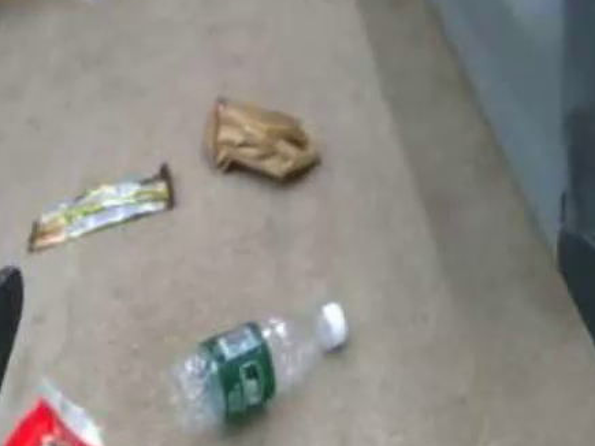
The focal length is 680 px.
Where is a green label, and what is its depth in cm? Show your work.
Pixel: (241, 355)
Endpoints: (218, 379), (271, 361)
Apparent size = √((271 - 218)² + (379 - 361)²) = 56 px
Physical size ≈ 5.0 cm
Depth = focal length × physical size / apparent size = 680 × 5.0 / 56 = 60.7 cm
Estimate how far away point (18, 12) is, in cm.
159.0
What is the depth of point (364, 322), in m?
0.700
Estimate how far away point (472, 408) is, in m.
0.603
